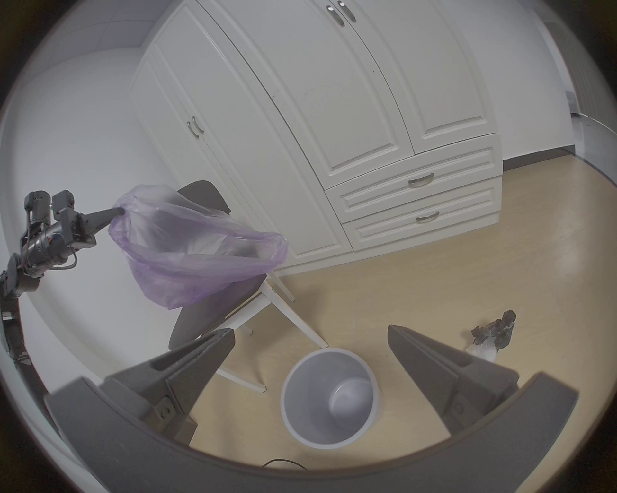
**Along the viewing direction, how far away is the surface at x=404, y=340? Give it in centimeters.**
Its depth is about 7.2 cm.

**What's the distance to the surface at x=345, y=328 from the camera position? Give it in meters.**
0.647 m.

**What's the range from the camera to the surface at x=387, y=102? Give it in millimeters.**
Its depth is about 434 mm.

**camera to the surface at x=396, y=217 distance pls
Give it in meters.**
Approximately 0.702 m.

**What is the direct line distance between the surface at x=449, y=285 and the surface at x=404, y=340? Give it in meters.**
It comes to 0.688 m.

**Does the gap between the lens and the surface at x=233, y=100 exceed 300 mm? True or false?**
True

